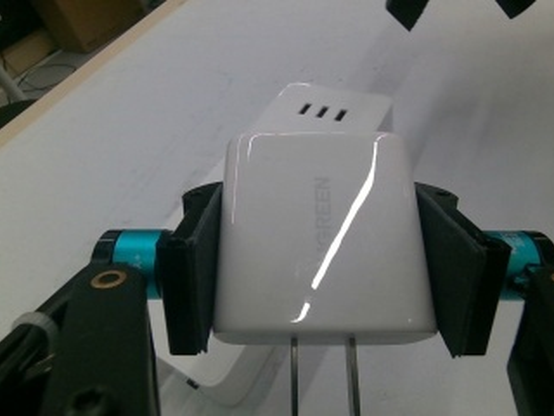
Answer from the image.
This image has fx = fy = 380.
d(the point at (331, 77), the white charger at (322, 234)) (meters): 0.286
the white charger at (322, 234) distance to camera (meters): 0.091
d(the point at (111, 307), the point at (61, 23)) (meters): 2.662
